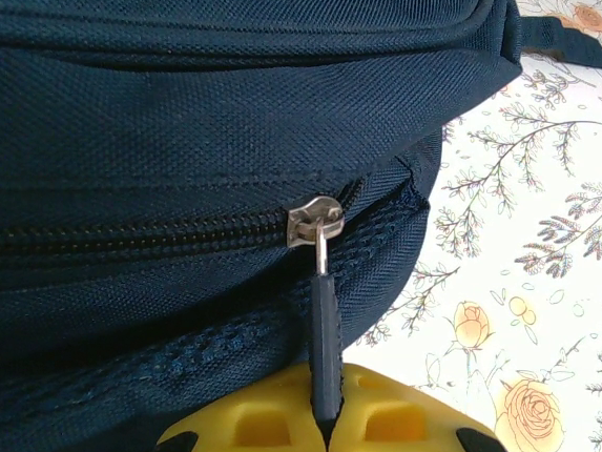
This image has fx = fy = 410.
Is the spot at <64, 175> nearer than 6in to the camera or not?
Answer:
yes
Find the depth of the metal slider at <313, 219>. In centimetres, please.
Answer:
~9.4cm
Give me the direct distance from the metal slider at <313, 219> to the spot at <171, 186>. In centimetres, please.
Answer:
~3.2cm
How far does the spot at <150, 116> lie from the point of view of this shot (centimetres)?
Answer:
~7.8cm
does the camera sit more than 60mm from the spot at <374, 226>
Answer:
yes
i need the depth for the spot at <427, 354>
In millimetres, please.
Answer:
~146mm
